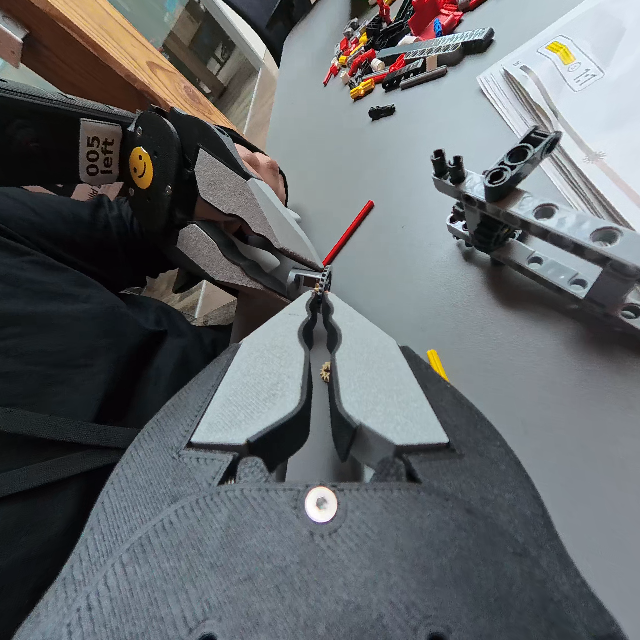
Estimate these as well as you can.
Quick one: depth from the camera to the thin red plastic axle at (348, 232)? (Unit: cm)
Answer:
19.8
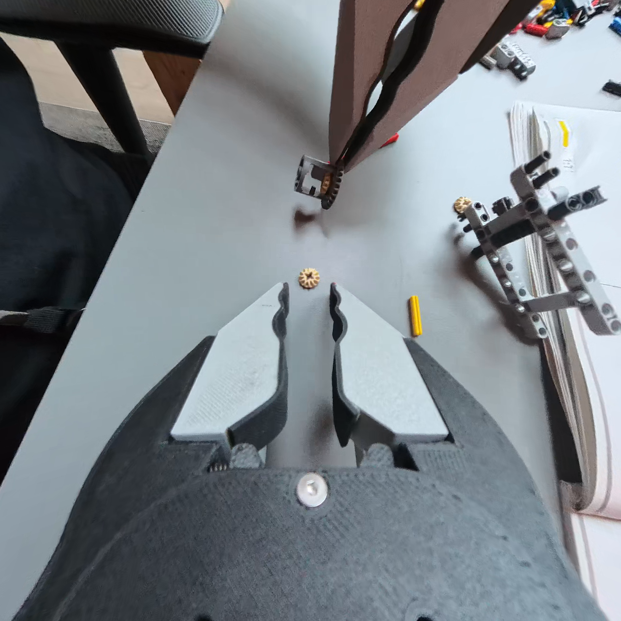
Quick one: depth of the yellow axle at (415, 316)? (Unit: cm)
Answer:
15.1
